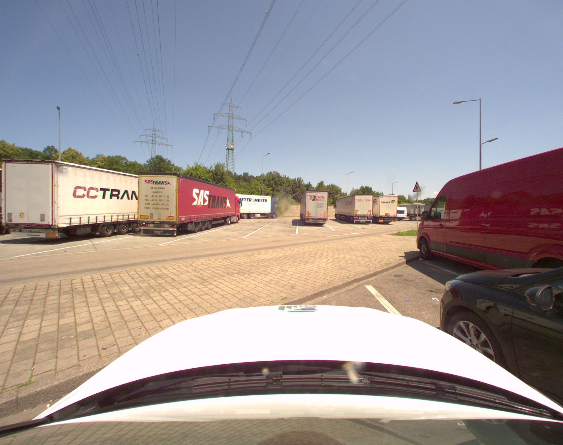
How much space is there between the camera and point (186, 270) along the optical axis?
20.2ft

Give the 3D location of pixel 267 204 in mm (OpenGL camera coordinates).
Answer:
(-2405, 3242, -43647)

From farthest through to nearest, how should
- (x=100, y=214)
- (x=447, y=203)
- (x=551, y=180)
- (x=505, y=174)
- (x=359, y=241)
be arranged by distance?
(x=100, y=214) → (x=359, y=241) → (x=447, y=203) → (x=505, y=174) → (x=551, y=180)

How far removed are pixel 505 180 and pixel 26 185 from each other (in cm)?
1822

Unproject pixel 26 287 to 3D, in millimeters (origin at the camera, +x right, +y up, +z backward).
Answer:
(-4812, -1200, -4864)

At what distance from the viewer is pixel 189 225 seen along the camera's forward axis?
1745 cm

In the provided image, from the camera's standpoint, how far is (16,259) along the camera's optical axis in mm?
9012

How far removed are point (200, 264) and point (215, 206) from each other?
16069mm

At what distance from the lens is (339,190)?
72.0m

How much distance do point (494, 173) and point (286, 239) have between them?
10774 millimetres

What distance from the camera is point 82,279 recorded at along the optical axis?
534 centimetres

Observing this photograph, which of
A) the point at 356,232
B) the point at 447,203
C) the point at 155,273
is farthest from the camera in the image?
the point at 356,232

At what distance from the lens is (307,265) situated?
21.7ft

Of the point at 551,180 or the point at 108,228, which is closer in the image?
the point at 551,180

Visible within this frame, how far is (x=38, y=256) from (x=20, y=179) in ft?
16.3

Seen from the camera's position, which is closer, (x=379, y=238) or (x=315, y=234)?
(x=379, y=238)

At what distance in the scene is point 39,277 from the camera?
20.1 ft

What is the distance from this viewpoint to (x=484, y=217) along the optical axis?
16.3 ft

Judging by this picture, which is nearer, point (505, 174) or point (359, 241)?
point (505, 174)

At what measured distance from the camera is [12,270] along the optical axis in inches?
282

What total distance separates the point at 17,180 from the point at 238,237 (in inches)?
434

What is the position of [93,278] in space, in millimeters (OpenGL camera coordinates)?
(-4043, -1179, -5476)

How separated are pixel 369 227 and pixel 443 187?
2044 cm
